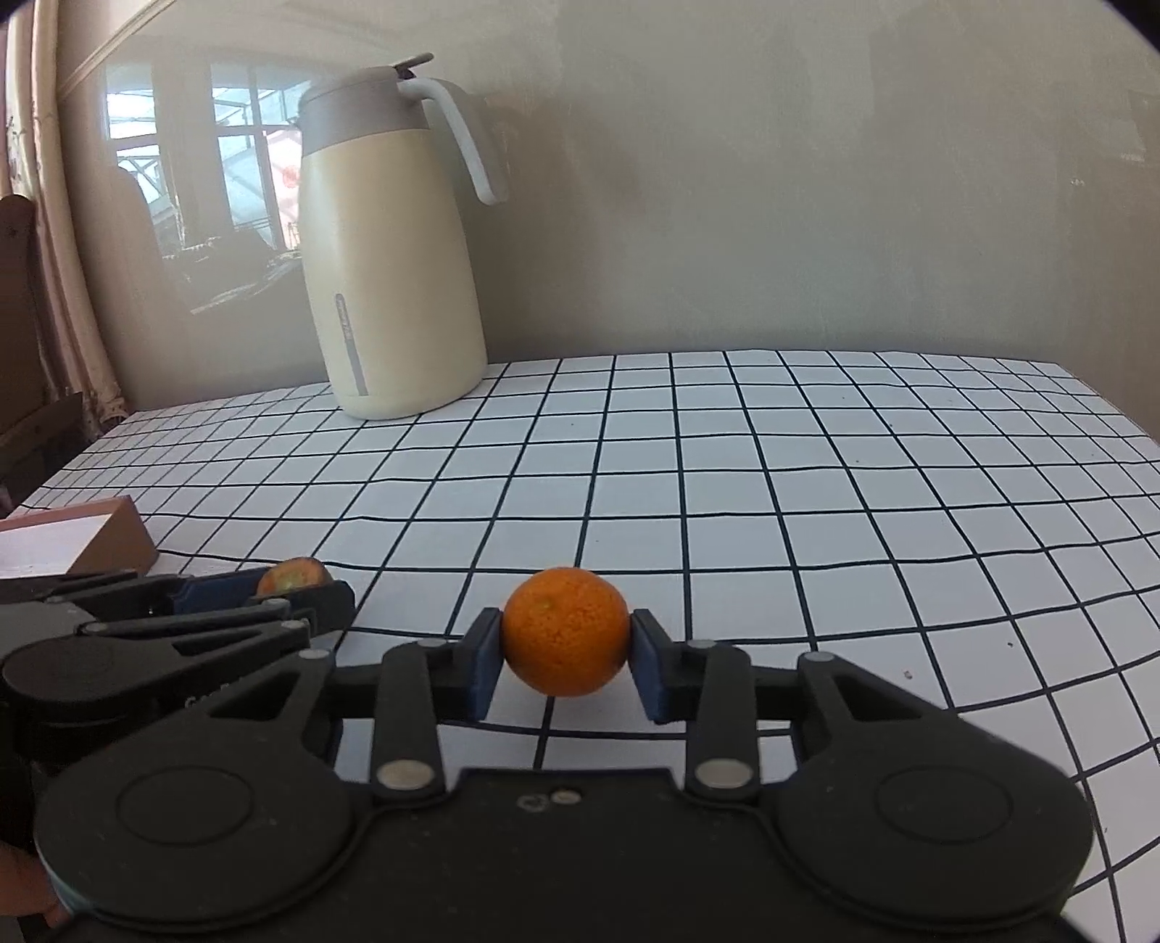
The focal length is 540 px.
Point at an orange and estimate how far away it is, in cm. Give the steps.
Pixel: (565, 620)
Endpoints: (565, 568), (565, 696)
Apparent size = 696 - 568 = 128 px
Real size ≈ 3.3 cm
Distance = focal length * real size / apparent size = 540 * 3.3 / 128 = 13.9 cm
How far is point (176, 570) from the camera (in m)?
0.262
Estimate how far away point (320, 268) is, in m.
0.346
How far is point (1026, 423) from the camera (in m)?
0.288
